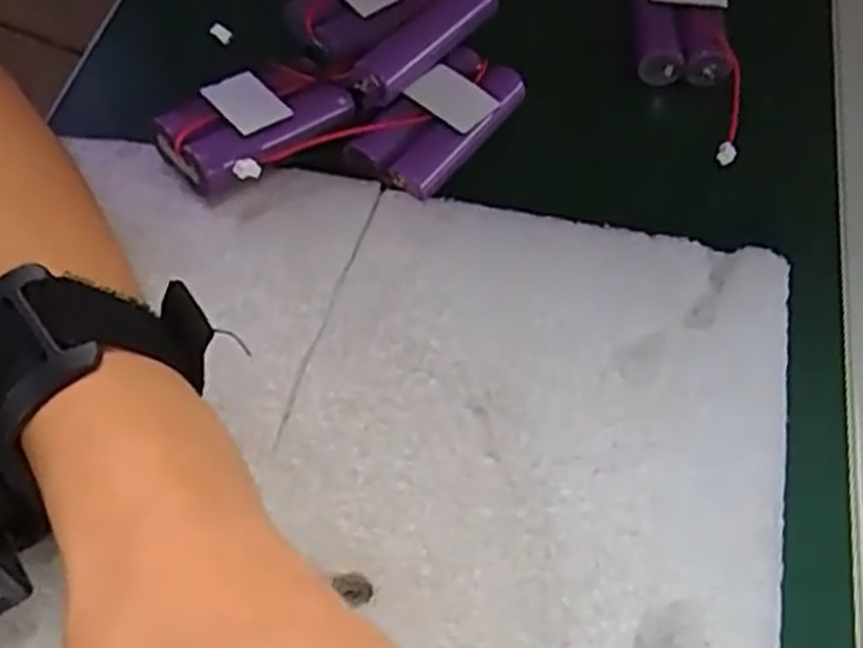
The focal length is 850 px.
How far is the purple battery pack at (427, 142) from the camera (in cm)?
31.5
